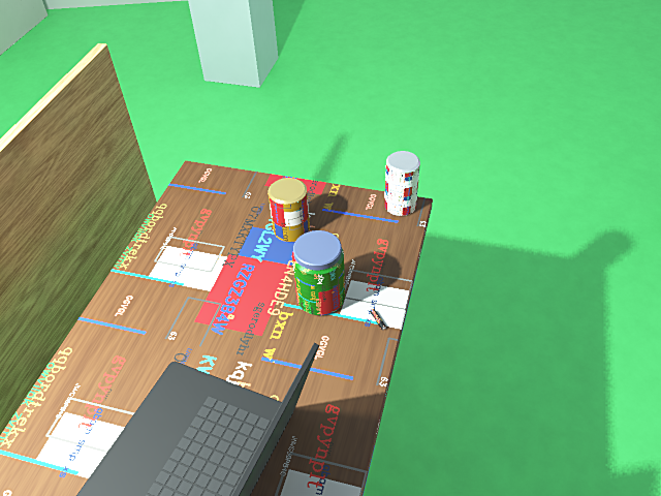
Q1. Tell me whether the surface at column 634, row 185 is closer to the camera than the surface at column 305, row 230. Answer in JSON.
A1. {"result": false}

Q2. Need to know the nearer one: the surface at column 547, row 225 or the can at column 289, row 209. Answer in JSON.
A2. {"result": "can at column 289, row 209"}

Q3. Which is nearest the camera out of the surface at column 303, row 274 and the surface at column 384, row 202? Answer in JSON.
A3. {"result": "surface at column 303, row 274"}

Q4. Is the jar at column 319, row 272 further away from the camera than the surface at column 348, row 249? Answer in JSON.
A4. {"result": false}

